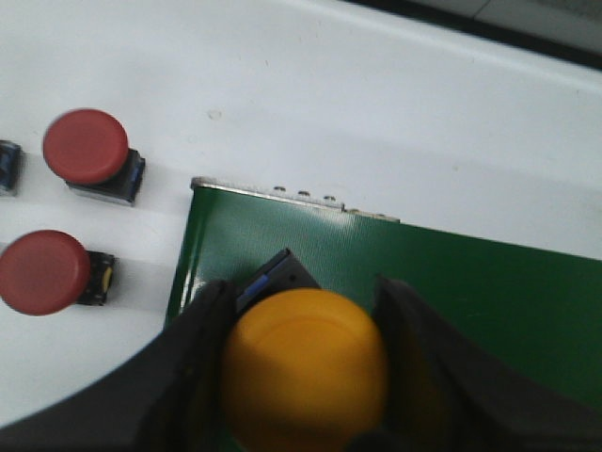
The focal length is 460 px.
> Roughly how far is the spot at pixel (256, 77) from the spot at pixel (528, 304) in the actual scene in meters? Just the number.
0.227
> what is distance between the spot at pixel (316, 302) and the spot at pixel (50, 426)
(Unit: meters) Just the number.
0.059
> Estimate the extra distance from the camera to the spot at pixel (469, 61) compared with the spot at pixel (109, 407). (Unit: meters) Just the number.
0.305
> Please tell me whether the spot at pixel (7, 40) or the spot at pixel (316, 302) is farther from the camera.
spot at pixel (7, 40)
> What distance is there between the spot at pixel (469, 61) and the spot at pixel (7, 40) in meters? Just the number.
0.332
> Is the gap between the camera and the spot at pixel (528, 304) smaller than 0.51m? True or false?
true
